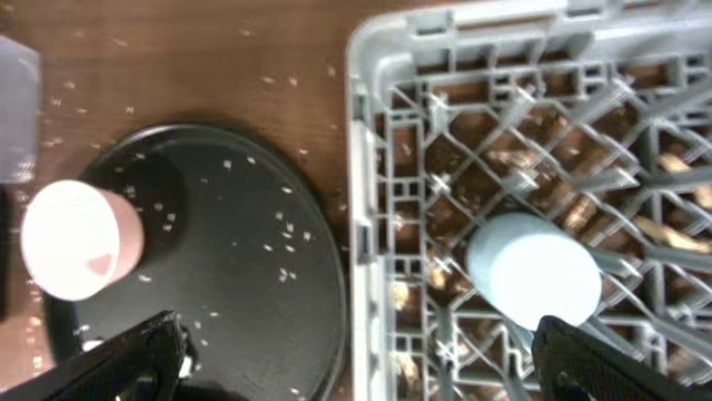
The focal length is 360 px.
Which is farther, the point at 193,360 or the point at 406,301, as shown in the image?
the point at 193,360

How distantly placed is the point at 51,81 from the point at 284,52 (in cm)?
31.5

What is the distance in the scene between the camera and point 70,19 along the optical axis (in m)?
0.442

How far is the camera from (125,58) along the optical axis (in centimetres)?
41.8

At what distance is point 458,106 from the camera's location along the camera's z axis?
30.7cm

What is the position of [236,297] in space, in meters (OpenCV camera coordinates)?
(-0.118, 0.100, 0.366)

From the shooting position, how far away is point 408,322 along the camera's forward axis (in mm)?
321

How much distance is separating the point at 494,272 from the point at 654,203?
0.161 meters

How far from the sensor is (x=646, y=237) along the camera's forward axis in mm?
273

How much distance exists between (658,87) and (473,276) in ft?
0.684

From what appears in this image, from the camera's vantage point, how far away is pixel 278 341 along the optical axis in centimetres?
35.3

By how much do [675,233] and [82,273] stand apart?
1.821 feet

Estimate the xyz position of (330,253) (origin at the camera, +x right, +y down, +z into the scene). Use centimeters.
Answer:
(-2.1, 5.0, 34.2)

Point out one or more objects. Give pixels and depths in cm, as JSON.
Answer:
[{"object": "light-blue cup", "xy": [534, 271], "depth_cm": 20.2}]

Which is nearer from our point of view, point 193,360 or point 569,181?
point 569,181

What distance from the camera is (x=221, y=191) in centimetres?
37.4

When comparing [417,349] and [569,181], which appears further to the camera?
[417,349]

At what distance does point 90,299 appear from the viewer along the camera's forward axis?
415mm
